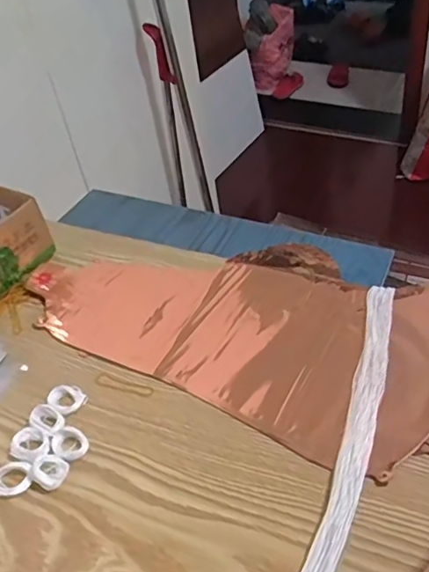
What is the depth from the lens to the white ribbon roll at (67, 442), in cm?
41.7
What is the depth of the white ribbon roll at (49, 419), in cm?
43.2
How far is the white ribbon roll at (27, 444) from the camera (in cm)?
41.7
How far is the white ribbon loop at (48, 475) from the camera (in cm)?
40.1
